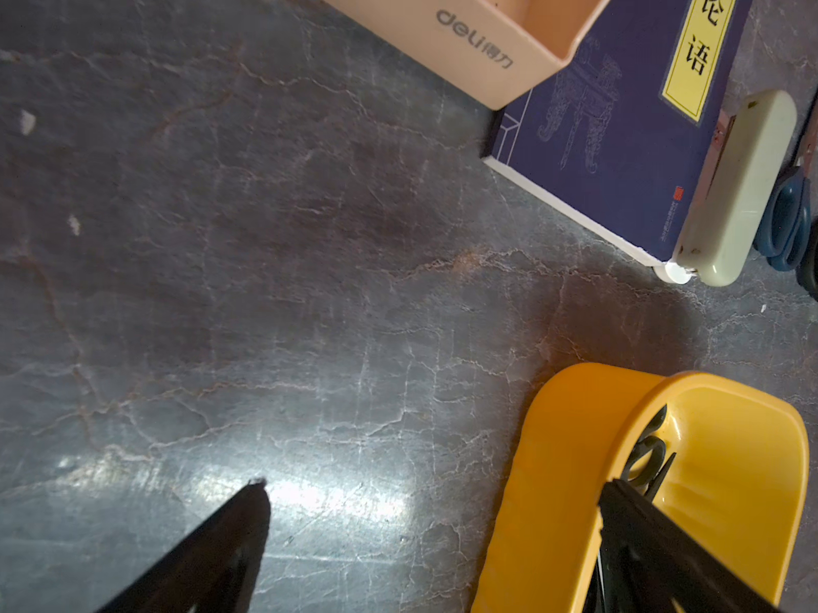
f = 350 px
Would pulling the heaped scissors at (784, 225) to the left bring it closer to the centre of the photo?
Yes
If this photo were flipped vertically, would the heaped scissors appear on the left or right side of the gripper?
Right
